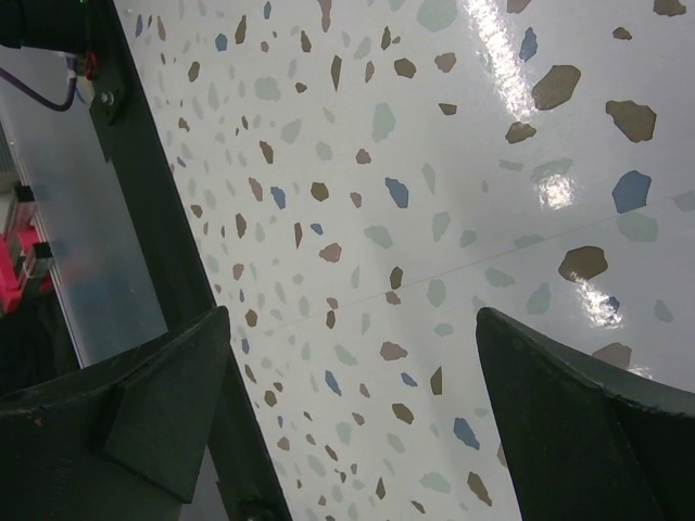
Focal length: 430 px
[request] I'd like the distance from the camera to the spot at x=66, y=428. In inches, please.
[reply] It's about 2.6 inches away.
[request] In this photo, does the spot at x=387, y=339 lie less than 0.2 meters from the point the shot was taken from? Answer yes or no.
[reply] No
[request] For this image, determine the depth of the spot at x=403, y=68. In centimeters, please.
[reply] It's about 21.0 centimeters away.
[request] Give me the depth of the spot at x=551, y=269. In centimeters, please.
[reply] 18.2 centimeters or so.
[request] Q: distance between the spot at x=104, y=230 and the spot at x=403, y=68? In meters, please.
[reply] My estimate is 0.479 meters.
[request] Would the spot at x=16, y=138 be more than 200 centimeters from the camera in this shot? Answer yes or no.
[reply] No
